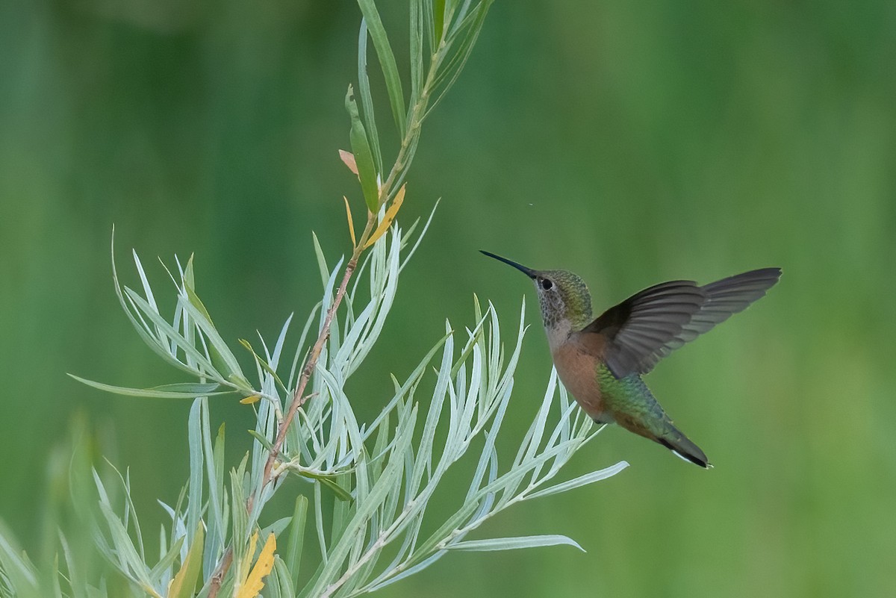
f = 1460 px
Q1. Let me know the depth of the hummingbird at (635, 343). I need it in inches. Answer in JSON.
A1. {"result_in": 12.2}

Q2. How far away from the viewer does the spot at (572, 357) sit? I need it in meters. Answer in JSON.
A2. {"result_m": 0.330}

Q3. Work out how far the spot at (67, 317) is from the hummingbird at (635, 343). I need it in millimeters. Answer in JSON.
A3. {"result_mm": 210}

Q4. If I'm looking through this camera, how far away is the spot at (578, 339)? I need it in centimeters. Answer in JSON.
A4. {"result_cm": 33.0}

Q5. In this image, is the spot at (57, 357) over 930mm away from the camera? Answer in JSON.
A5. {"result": false}

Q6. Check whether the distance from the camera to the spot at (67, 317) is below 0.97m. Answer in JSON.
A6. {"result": true}

